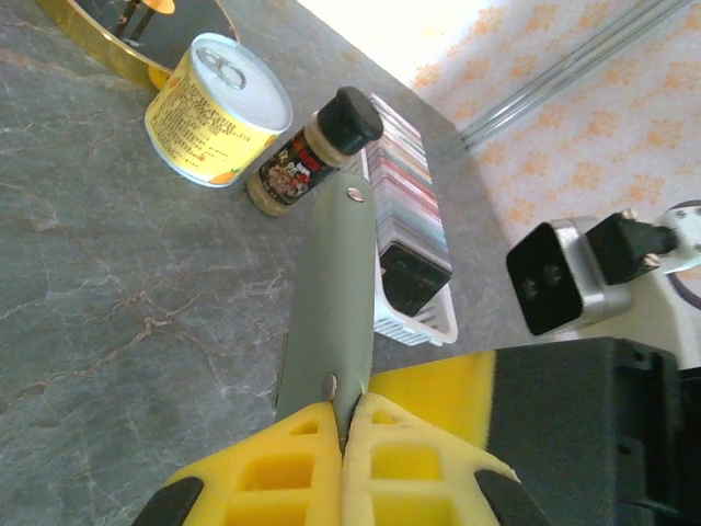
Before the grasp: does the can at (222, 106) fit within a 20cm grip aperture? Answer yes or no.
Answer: Yes.
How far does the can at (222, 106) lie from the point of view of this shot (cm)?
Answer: 24.6cm, roughly.
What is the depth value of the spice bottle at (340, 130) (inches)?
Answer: The depth is 10.8in.
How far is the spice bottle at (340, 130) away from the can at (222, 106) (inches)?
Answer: Roughly 2.8in.
